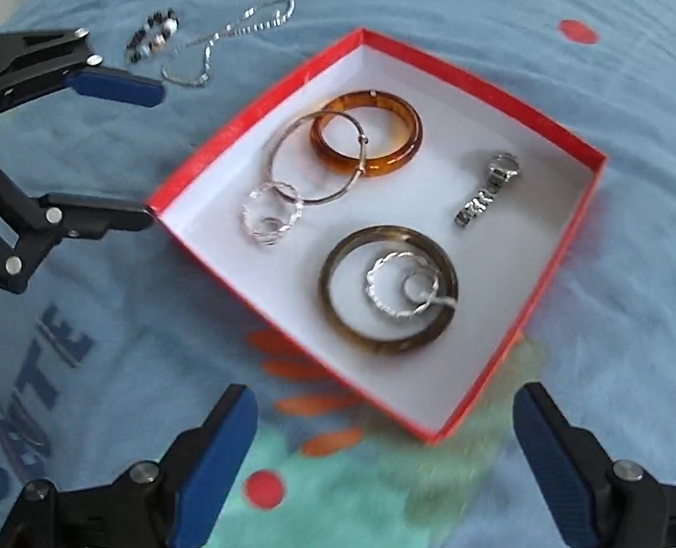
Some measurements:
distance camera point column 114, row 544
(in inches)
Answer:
About 2.1 in
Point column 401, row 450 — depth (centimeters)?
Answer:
About 19.1 cm
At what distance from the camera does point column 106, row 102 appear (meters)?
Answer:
About 0.321 m
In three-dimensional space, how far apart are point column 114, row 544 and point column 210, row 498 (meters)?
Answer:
About 0.029 m
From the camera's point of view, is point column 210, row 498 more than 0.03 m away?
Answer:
Yes
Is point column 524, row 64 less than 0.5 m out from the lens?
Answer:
Yes
